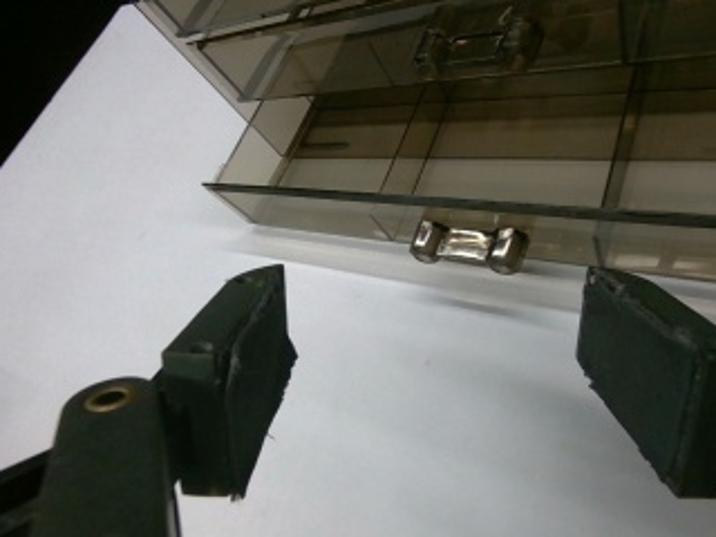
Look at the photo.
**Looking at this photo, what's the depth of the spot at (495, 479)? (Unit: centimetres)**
The camera is 12.8cm from the spot at (495, 479).

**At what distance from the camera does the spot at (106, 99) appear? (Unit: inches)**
Roughly 15.4in from the viewpoint.

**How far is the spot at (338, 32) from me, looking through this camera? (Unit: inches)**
Approximately 5.9in.

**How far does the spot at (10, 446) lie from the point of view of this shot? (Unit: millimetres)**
244mm or so.

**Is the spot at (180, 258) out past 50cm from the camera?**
No.

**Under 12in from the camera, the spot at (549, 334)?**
Yes.

